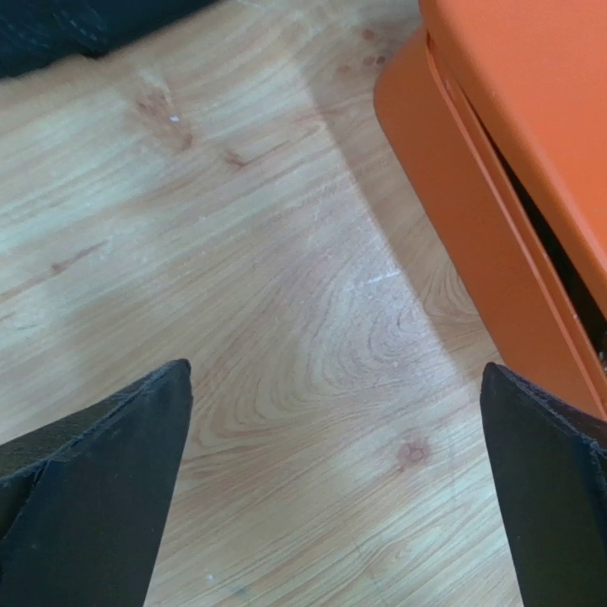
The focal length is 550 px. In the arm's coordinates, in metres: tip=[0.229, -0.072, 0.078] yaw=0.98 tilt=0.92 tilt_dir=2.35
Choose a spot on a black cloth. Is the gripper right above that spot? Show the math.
Black cloth: pixel (17, 34)
Spot straight below the gripper: (291, 360)
Error right in the image ≈ -0.096 m
Error up in the image ≈ 0.109 m
Image right, in the arm's axes = (cos(yaw), sin(yaw)) = (cos(0.98), sin(0.98)) = (0.557, 0.830)
Image up, in the arm's axes = (-sin(yaw), cos(yaw)) = (-0.830, 0.557)
Move = error right · image right + error up · image up = -0.096 · (0.557, 0.830) + 0.109 · (-0.830, 0.557) = (-0.144, -0.019) m
New position = tip + move = (0.229, -0.072) + (-0.144, -0.019) = (0.085, -0.091) m
Distance to move = √((-0.144)² + (-0.019)²) = 0.145 m
Lined up (within 0.02 m)? 0.145 ≥ 0.02, so no
